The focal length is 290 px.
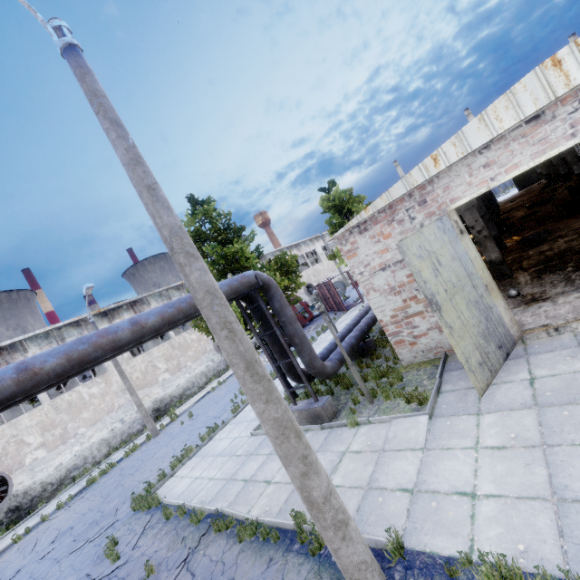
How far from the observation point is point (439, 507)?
4664 millimetres

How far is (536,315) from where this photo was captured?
8359 mm

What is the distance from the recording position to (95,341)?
5.51 m

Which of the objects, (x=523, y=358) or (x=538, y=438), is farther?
(x=523, y=358)

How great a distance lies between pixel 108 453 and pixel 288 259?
19.4m

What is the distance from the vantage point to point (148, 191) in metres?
3.89

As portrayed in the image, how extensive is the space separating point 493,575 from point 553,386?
3922 millimetres

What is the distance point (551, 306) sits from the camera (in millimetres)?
8383

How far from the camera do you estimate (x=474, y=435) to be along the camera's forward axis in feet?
18.5

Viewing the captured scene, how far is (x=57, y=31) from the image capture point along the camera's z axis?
3912 millimetres

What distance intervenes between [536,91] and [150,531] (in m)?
14.8

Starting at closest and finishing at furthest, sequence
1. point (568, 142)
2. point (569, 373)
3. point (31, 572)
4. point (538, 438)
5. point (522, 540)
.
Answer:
point (522, 540) < point (538, 438) < point (569, 373) < point (568, 142) < point (31, 572)

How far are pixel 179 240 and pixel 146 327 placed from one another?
127 inches

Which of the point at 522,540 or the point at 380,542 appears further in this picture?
the point at 380,542

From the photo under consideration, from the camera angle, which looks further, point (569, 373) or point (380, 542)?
point (569, 373)

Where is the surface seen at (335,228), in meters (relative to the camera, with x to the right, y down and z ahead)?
(3.75, -5.01, 23.75)

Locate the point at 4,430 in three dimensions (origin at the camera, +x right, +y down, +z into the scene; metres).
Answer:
(-17.12, 8.47, 17.42)

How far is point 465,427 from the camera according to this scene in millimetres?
5961

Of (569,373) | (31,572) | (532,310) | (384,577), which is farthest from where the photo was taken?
(31,572)

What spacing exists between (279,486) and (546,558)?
17.8 feet

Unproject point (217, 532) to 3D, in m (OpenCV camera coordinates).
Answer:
(-1.71, 5.77, 6.90)

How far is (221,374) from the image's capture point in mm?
27953

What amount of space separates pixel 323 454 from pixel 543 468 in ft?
15.2
